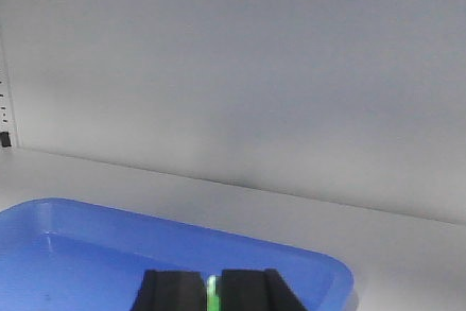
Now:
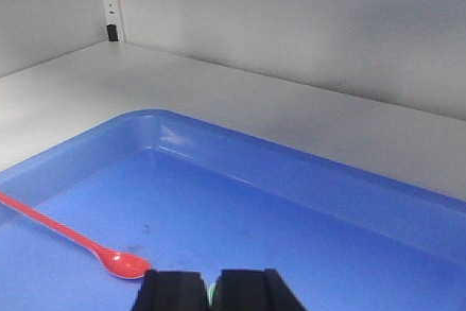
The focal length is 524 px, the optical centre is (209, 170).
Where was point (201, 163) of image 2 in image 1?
[95, 242]
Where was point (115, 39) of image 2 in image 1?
[8, 145]
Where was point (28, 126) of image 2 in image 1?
out of view
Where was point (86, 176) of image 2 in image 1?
out of view
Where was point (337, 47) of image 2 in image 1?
[208, 144]
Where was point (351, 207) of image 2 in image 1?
[223, 265]
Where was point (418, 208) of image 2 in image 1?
[273, 259]
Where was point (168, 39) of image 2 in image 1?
[60, 143]
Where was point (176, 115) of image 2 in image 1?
[72, 202]
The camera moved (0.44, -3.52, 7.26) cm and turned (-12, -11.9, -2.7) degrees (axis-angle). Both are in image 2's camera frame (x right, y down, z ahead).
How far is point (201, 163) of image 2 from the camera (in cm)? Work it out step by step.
In image 1: (95, 242)
Lens distortion: small
Corrected for the turn = (95, 242) rotated by (12, 11.9, 2.7) degrees = (206, 128)
Parallax in y = 128 - 163 = -35 px
Pixels from centre = 128 - 170 = -42 px
Depth = (focal length * move down - pixels from centre * move ahead) / parallax = (524 * (-3.52) - (-42) * 7.26) / (-35) = (-1844.48 - (-304.92)) / (-35) = -1539.56 / (-35) = 44.0 cm
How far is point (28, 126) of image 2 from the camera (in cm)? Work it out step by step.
In image 1: out of view, so can't triangulate
Depth by eye ~ 53.0 cm
